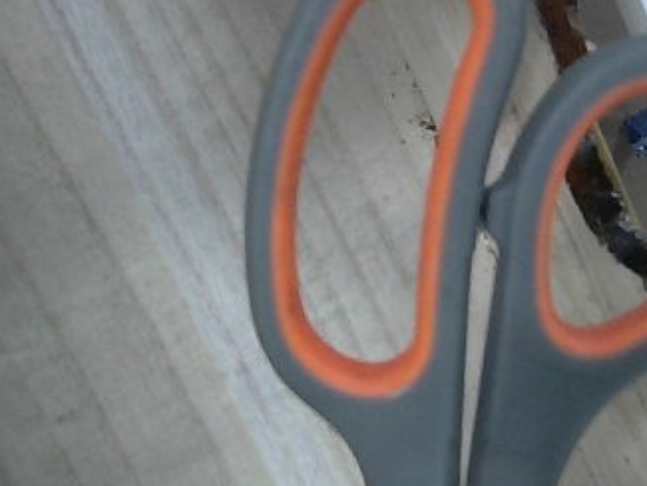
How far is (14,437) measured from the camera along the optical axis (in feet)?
0.760

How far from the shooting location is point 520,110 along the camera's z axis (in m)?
0.173

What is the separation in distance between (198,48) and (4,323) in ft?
0.268

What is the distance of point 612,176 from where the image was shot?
0.193m

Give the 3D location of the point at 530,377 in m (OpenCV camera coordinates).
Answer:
(0.031, 0.020, 0.137)

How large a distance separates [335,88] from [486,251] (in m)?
0.090

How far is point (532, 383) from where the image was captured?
0.138 meters

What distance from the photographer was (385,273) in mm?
238

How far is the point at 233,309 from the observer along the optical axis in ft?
0.771

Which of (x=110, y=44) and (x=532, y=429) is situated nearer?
(x=532, y=429)

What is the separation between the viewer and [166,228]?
0.233 metres

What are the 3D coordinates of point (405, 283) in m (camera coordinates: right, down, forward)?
(0.021, 0.011, 0.239)

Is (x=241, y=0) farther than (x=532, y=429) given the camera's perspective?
Yes

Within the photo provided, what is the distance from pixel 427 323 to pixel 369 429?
0.019 m

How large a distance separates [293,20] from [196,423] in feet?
0.417

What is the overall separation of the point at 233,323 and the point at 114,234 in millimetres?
37

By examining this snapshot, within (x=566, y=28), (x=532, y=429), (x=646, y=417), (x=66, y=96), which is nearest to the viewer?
(x=532, y=429)

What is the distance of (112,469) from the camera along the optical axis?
0.768 ft

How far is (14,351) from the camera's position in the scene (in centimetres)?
23.0

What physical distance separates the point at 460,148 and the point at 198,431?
0.131 meters

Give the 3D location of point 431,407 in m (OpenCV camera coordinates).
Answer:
(0.016, 0.025, 0.139)

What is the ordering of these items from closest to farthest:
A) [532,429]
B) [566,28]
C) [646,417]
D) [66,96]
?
[532,429] → [566,28] → [646,417] → [66,96]

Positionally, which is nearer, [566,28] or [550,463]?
[550,463]
